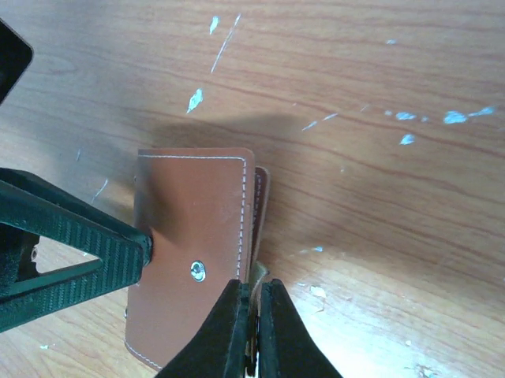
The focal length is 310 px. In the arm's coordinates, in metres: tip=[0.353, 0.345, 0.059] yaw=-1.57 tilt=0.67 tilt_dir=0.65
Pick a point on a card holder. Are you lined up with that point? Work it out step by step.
Card holder: pixel (200, 197)
Spot straight below the gripper: (300, 264)
Offset right in the picture ≈ -0.035 m
Offset up in the picture ≈ 0.030 m
Picture right, in the arm's axes = (cos(yaw), sin(yaw)) = (cos(-1.57), sin(-1.57)) = (0.001, -1.000)
Picture up, in the arm's axes = (-sin(yaw), cos(yaw)) = (1.000, 0.001)
Move = offset right · picture right + offset up · picture up = -0.035 · (0.001, -1.000) + 0.030 · (1.000, 0.001) = (0.030, 0.035) m
New position = tip + move = (0.353, 0.345) + (0.030, 0.035) = (0.383, 0.380) m
Distance to move = √(0.030² + 0.035²) = 0.046 m
Lined up (within 0.02 m)? 0.046 ≥ 0.02, so no
